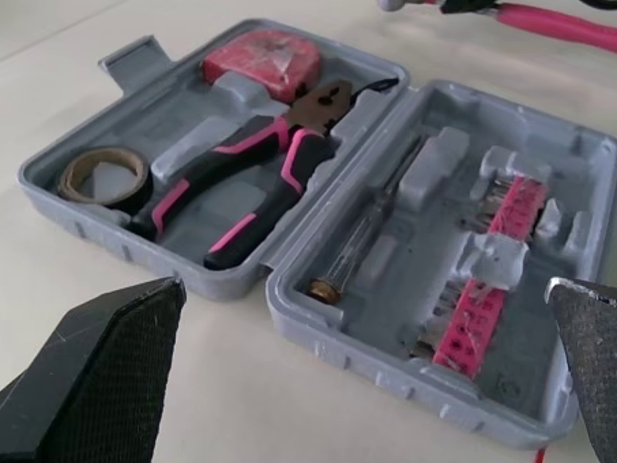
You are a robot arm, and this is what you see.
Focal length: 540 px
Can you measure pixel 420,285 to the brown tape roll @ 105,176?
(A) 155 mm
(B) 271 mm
(A)
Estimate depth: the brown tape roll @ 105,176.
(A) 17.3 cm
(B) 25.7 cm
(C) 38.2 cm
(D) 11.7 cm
(B)
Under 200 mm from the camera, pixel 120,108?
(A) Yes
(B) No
(B)
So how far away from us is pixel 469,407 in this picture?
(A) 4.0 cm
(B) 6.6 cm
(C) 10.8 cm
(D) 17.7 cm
(D)
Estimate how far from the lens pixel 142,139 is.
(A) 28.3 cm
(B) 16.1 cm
(A)
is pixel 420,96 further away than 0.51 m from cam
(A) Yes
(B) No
(B)
